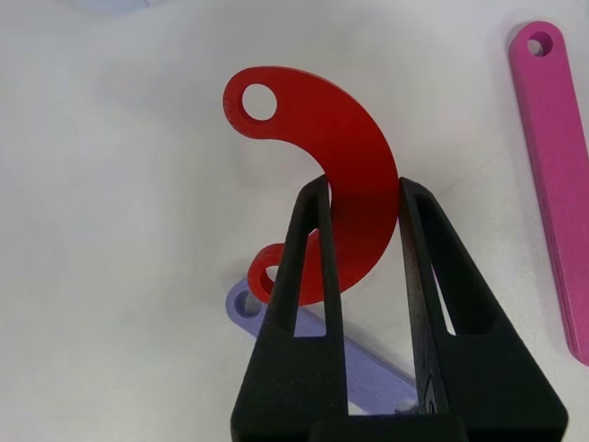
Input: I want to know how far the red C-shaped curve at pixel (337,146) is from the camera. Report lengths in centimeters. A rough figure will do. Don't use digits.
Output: twelve centimetres
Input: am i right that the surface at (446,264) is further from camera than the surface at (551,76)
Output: no
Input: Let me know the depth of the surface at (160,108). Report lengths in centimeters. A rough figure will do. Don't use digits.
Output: eighteen centimetres
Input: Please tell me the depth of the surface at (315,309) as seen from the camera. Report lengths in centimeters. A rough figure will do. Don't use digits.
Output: seventeen centimetres
